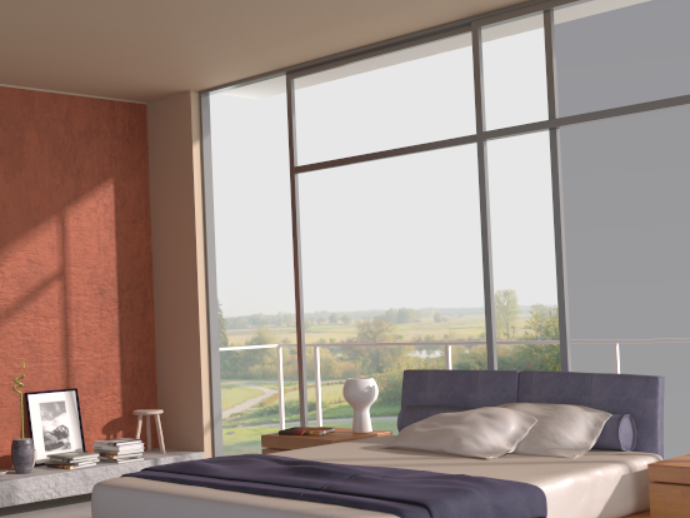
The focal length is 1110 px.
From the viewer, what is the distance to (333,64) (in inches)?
314

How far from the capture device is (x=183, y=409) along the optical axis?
8891mm

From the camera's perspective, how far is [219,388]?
8827 millimetres

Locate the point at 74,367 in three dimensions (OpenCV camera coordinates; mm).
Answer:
(-2119, 848, 8536)

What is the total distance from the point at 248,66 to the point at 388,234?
1820 cm

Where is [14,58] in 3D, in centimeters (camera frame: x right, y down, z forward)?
(-226, -138, 745)

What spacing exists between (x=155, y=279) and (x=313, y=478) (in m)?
4.58

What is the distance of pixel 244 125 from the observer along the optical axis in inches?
1020

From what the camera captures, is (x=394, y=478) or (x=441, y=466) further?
(x=441, y=466)

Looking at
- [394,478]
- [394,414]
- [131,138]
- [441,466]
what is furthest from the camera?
[394,414]

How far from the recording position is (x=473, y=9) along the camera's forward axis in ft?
22.8

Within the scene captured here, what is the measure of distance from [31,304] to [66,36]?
2278 millimetres

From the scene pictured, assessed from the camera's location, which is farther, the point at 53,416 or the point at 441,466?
the point at 53,416

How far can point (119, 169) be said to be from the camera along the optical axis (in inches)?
353

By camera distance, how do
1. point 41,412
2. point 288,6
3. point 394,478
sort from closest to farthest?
point 394,478
point 288,6
point 41,412

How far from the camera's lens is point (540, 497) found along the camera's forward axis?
472cm

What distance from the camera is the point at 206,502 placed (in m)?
4.65

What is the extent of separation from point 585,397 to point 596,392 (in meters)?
0.07

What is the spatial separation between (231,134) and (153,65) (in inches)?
711

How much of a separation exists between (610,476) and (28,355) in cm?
471

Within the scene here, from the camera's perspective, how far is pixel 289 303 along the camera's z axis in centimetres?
2584

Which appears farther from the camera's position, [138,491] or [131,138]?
[131,138]

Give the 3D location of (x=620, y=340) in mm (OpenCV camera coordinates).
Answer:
(1756, 526, 7268)
